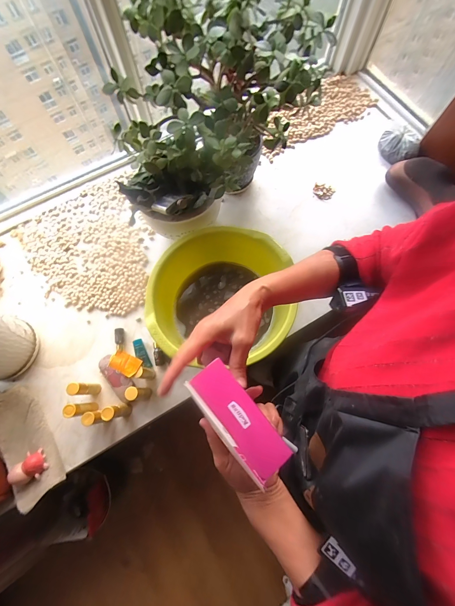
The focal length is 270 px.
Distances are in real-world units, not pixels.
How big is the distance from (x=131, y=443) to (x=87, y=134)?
125.5 centimetres

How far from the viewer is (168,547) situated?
4.176 feet

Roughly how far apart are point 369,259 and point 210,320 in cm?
23.9

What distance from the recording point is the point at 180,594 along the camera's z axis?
4.165 ft

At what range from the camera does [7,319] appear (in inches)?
30.70

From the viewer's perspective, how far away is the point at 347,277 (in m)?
0.394

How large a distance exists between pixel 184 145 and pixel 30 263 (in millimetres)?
696

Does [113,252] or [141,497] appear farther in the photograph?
[141,497]

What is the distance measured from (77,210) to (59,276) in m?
0.257

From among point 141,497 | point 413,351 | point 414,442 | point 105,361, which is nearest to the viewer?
point 414,442

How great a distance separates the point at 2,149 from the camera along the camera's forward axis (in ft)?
3.235

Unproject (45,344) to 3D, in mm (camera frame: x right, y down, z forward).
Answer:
(-572, 130, 858)

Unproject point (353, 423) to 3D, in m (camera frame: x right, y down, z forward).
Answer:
(0.124, 0.119, 0.270)

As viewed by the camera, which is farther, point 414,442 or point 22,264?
point 22,264

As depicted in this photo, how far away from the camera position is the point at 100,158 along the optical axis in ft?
3.533

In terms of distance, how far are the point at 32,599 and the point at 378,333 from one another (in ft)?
5.604

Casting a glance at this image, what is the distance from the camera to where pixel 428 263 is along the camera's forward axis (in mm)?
288

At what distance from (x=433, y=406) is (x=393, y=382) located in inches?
1.75

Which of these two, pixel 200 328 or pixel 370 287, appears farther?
pixel 370 287

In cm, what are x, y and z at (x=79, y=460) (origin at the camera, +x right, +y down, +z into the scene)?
(-40.5, 43.2, 75.0)

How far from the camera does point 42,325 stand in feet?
2.853

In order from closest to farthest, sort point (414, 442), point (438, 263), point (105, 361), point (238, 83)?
point (414, 442) < point (438, 263) < point (238, 83) < point (105, 361)

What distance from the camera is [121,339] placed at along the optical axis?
0.820 meters
